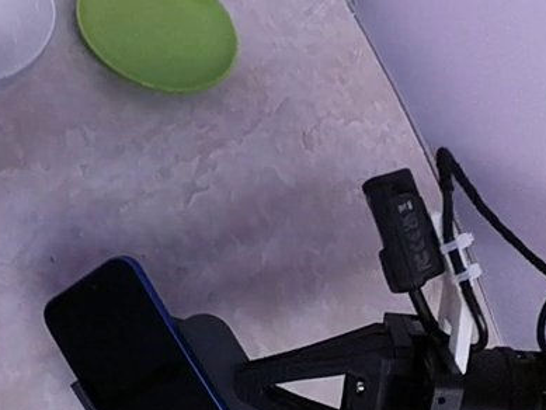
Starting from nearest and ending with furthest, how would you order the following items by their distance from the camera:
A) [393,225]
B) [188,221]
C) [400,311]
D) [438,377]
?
[438,377]
[393,225]
[188,221]
[400,311]

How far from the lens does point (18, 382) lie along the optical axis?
258 millimetres

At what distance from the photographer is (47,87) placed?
34.1cm

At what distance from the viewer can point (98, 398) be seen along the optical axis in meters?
0.248

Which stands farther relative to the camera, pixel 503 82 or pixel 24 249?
pixel 503 82

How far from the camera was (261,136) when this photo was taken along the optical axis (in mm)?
439

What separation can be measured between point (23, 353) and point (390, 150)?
1.375 feet

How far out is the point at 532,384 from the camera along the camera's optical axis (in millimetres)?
202

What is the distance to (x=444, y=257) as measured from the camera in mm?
212

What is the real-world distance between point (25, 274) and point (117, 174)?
0.101 m

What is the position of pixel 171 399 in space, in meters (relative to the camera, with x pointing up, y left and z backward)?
(-0.101, 0.051, -0.240)

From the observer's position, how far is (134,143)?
0.365 m

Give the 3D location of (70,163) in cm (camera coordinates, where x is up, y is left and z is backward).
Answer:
(3.0, 14.3, -33.1)

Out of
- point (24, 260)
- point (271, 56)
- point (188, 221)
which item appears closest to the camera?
point (24, 260)

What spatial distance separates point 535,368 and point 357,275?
0.239m

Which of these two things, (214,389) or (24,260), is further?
(24,260)

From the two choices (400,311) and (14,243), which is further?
(400,311)

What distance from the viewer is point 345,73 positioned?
0.546 metres

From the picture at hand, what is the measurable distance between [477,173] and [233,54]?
0.360 metres

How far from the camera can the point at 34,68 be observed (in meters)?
0.341

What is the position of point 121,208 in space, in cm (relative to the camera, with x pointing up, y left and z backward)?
(-0.2, 10.7, -34.1)

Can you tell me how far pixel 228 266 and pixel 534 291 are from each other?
426 mm

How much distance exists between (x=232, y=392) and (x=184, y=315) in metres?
0.107
